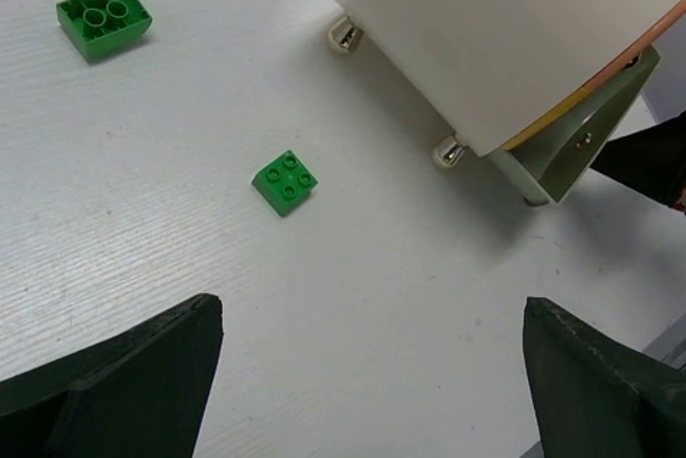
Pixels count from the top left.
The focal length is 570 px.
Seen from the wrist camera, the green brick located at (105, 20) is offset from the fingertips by 18 centimetres to the left.
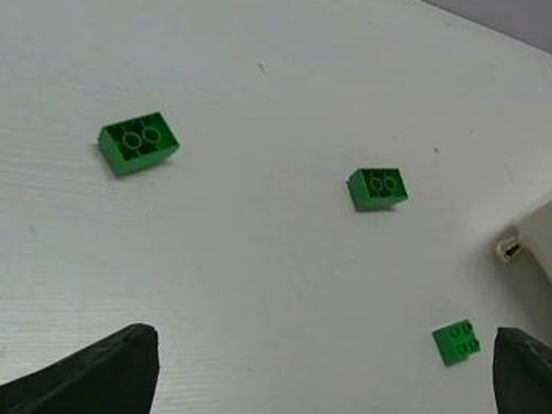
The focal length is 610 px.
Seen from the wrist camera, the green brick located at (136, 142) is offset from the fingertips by 15 centimetres to the left.
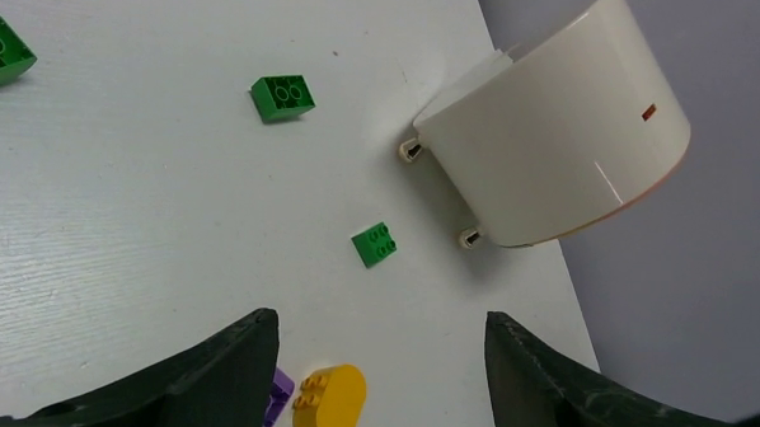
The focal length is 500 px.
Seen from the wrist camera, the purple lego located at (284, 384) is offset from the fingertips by 8 centimetres to the left.
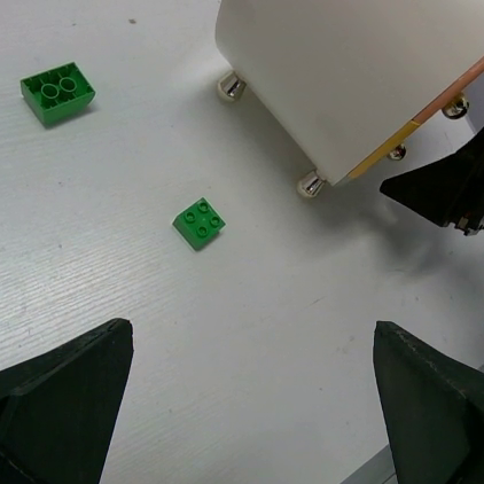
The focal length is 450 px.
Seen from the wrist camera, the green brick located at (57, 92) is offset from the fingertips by 17 centimetres to the left.
